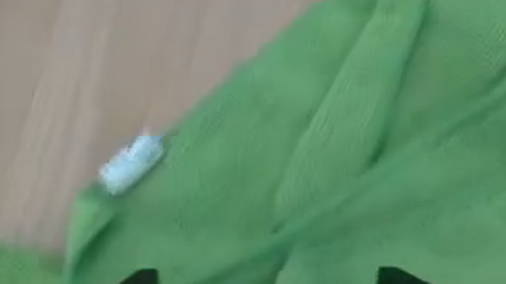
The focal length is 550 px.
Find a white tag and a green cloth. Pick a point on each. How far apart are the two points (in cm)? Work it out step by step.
White tag: pixel (137, 160), depth ≈ 18.5 cm
Green cloth: pixel (446, 138), depth ≈ 15.9 cm
Offset in the image plane ≈ 9.5 cm
Depth offset = 18.5 − 15.9 = 2.6 cm
Total distance = √(offset in the image plane² + depth offset²) = √(9.5² + 2.6²) = 9.8 cm
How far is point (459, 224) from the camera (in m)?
0.152
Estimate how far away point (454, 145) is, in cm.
15.9
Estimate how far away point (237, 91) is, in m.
0.188
